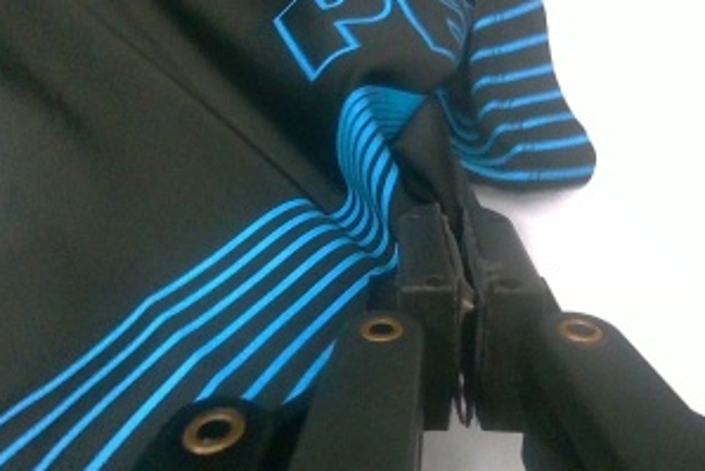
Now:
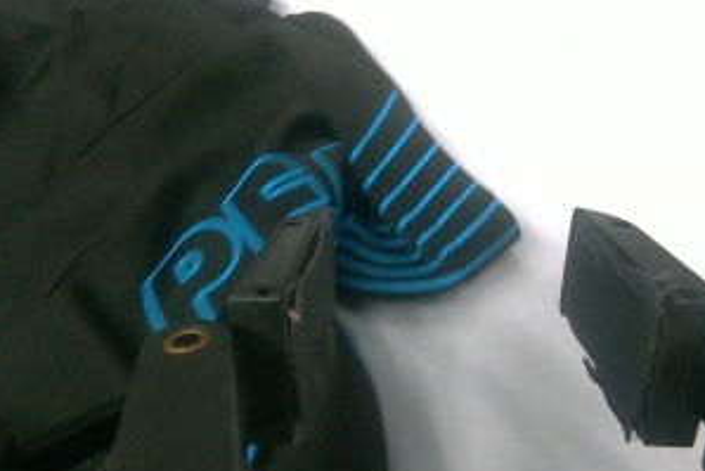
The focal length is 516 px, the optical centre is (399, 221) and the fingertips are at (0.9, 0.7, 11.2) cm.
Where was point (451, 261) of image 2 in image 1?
[521, 159]
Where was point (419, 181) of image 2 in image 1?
[523, 84]
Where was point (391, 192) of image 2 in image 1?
[492, 76]
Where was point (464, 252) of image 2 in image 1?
[537, 159]
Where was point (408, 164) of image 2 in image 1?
[520, 64]
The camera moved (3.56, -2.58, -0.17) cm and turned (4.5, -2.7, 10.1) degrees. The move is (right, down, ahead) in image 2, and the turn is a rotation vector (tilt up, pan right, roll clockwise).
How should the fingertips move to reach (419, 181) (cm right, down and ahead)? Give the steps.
Match in image 1: (523, 84)
Lens distortion: small
With the camera's turn undone = (523, 84) rotated by (-4.5, 2.7, -10.1) degrees = (524, 104)
Shift in x = 524 − 419 = 105 px
Pixels from centre = 524 − 399 = 125 px
Depth = (focal length × move right − pixels from centre × move ahead) ÷ shift = (516 × 3.56 − 125 × (-0.17)) ÷ 105 = (1836.96 − (-21.25)) ÷ 105 = 1858.21 ÷ 105 = 17.7 cm
Right of the camera = (x − centre x) × depth ÷ focal length = (419 − 399) × 17.7 ÷ 516 = 0.7 cm
Down from the camera = (y − centre y) × depth ÷ focal length = (181 − 221) × 17.7 ÷ 516 = -1.4 cm
Offset = (right, down, depth) − fingertips = (0.7, -1.4, 17.7) − (0.9, 0.7, 11.2) = (-0.2, -2.1, 6.5) cm
If I closed now, would that point be between the fingertips? no
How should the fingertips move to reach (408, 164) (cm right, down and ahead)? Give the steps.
Match in image 1: (520, 64)
Lens distortion: small
With the camera's turn undone = (520, 64) rotated by (-4.5, 2.7, -10.1) degrees = (517, 85)
Shift in x = 517 − 408 = 109 px
Pixels from centre = 517 − 399 = 118 px
Depth = (focal length × move right − pixels from centre × move ahead) ÷ shift = (516 × 3.56 − 118 × (-0.17)) ÷ 109 = (1836.96 − (-20.06)) ÷ 109 = 1857.02 ÷ 109 = 17.0 cm
Right of the camera = (x − centre x) × depth ÷ focal length = (408 − 399) × 17.0 ÷ 516 = 0.3 cm
Down from the camera = (y − centre y) × depth ÷ focal length = (164 − 221) × 17.0 ÷ 516 = -1.9 cm
Offset = (right, down, depth) − fingertips = (0.3, -1.9, 17.0) − (0.9, 0.7, 11.2) = (-0.6, -2.6, 5.8) cm
If I closed now, would that point be between the fingertips? no
